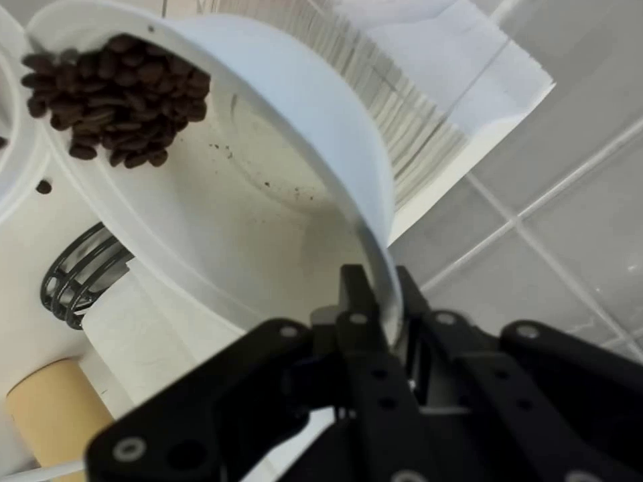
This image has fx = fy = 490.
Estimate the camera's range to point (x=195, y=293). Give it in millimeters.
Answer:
235 millimeters
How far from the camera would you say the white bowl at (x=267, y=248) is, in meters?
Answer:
0.238 meters
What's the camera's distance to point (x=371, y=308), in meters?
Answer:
0.136 meters
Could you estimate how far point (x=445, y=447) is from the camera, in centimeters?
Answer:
8.7 centimeters
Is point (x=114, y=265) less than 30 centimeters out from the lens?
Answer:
No
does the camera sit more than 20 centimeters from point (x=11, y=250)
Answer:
Yes
